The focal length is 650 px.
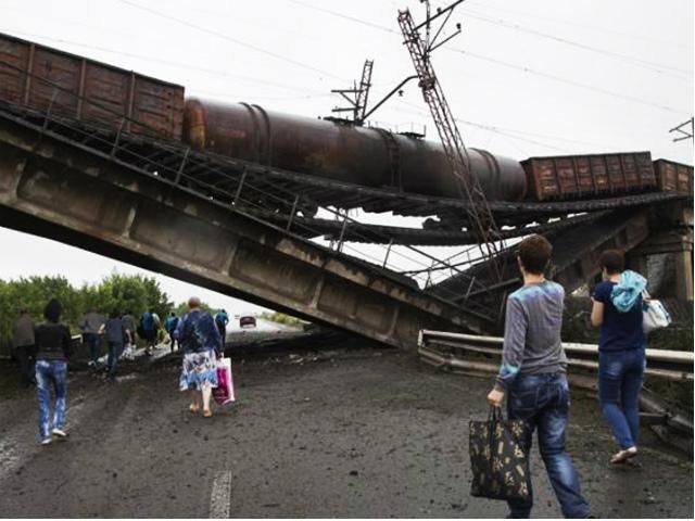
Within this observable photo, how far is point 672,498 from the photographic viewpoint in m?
4.82

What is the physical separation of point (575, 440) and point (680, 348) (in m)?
4.65

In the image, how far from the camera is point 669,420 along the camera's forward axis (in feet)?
21.1

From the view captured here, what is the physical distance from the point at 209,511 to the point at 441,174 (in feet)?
52.9

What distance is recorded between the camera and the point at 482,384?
11008 millimetres

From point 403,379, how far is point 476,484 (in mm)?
8002

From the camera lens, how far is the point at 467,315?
1695 centimetres

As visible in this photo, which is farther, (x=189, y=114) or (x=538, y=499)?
(x=189, y=114)

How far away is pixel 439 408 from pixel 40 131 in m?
9.27

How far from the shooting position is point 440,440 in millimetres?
7172

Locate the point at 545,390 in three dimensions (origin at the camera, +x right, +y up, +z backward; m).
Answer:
(1.21, -0.79, -3.97)

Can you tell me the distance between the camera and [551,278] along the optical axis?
62.0 ft

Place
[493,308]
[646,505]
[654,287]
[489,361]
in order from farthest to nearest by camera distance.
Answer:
[654,287], [493,308], [489,361], [646,505]

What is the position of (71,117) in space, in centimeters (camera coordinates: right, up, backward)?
(-580, 300, -1367)

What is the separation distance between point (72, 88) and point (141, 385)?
21.2ft

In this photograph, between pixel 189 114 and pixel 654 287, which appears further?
pixel 654 287

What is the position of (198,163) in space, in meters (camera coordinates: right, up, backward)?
(-3.36, 2.19, -14.66)

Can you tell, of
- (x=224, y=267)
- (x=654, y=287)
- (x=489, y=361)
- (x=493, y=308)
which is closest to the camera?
(x=489, y=361)

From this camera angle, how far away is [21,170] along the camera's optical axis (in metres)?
13.0

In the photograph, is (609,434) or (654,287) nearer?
(609,434)

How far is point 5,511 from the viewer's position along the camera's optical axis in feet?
17.0

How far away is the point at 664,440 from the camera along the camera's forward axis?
6.50m

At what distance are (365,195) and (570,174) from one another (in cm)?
901
